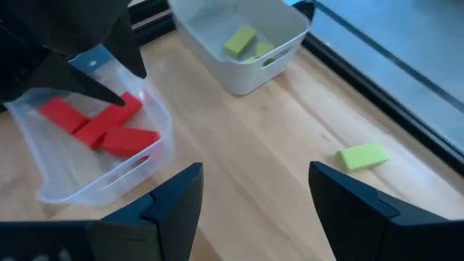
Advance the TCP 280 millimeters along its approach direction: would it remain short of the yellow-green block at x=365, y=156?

Nope

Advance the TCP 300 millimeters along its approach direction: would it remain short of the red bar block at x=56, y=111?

Nope

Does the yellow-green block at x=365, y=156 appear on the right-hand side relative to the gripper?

Yep

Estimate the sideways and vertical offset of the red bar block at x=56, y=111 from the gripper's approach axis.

Left: 25.5 centimeters / down: 3.0 centimeters

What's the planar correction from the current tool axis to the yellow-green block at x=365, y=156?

Right: 16.3 centimeters / down: 8.7 centimeters

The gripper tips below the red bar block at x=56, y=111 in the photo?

Yep

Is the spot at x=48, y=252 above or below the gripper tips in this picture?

Below

